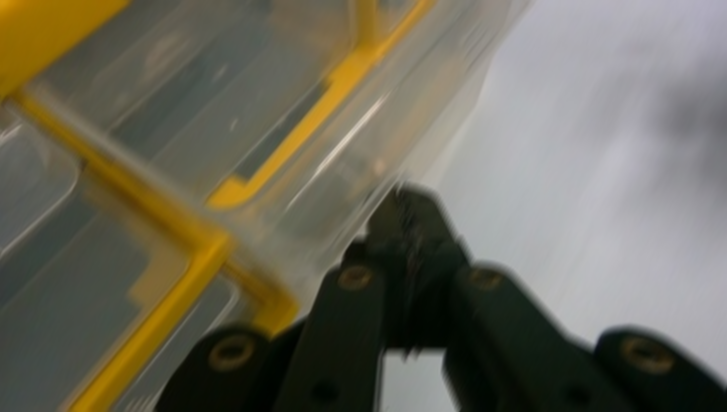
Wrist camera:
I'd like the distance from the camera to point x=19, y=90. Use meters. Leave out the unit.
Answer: 0.068
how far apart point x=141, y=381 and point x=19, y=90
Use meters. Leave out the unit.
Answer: 0.113
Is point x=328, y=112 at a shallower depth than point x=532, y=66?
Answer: Yes
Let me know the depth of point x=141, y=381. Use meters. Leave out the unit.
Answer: 0.138
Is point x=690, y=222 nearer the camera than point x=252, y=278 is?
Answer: No
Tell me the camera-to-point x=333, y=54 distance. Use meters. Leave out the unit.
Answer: 0.183
